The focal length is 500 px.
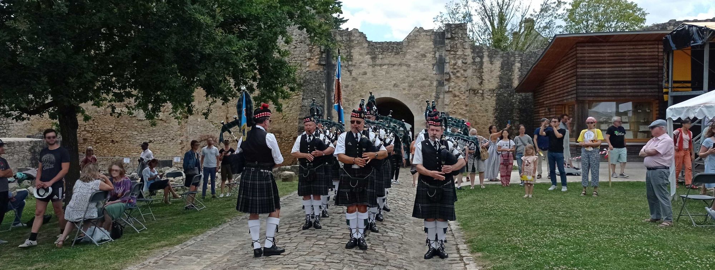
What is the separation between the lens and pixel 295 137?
22.1 meters

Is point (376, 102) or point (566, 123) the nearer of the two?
point (566, 123)

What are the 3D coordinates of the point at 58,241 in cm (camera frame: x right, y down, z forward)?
(-422, 150, 711)

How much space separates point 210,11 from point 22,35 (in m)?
3.02

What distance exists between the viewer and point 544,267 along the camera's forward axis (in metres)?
5.30

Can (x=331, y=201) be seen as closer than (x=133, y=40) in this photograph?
No

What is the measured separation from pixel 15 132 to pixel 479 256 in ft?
79.6

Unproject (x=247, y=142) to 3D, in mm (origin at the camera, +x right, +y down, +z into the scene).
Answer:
(-1369, 96, 6273)

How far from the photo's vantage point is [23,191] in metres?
8.97

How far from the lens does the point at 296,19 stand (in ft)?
40.3

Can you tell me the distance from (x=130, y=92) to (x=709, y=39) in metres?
14.2

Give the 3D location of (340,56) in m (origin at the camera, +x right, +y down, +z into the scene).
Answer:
(-0.43, -1.99, 12.75)

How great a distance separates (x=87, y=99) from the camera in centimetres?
834

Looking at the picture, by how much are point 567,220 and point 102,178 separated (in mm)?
7040

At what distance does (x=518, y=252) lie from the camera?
598 centimetres

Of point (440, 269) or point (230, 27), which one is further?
point (230, 27)

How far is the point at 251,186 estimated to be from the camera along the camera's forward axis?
6273mm

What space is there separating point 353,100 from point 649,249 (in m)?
16.1

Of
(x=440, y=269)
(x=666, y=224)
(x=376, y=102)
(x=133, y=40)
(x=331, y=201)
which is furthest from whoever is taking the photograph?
(x=376, y=102)

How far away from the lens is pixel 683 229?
6.88 meters

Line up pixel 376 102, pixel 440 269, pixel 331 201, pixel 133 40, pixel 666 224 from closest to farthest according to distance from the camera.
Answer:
pixel 440 269 < pixel 666 224 < pixel 133 40 < pixel 331 201 < pixel 376 102

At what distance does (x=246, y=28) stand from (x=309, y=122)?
13.1ft

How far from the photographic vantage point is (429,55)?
20969mm
